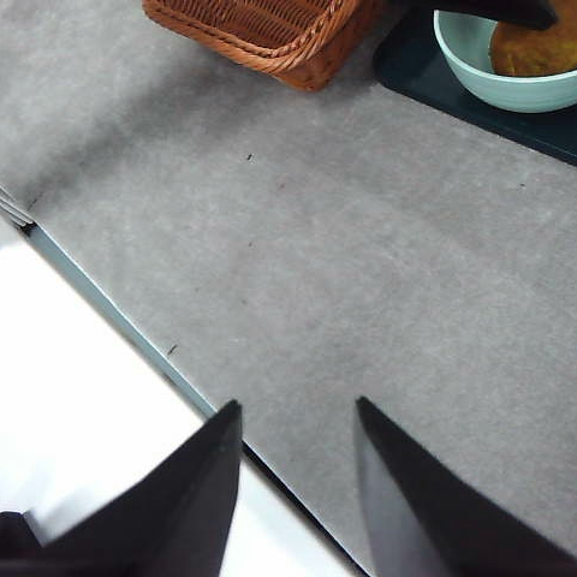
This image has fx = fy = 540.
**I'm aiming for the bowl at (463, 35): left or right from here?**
Right

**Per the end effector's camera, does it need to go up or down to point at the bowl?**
Up

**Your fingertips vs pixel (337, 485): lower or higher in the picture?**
Higher

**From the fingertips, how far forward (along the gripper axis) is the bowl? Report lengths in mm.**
Approximately 270 mm

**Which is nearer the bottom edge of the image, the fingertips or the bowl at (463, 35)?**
The fingertips

